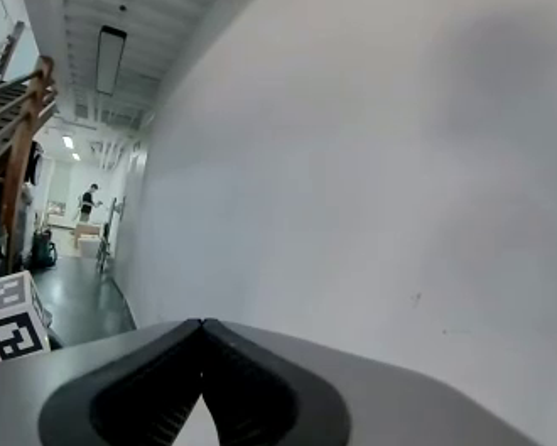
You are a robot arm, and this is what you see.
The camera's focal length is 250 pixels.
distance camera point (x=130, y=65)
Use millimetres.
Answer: Approximately 2039 mm.
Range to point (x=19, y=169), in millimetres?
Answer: Approximately 1407 mm.
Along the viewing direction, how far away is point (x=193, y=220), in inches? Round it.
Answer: Approximately 44 in.
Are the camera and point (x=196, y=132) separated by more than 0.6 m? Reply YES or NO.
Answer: YES.
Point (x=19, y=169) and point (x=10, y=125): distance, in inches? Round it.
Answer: Approximately 19 in.
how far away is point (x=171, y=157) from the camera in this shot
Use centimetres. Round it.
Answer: Approximately 156 cm.
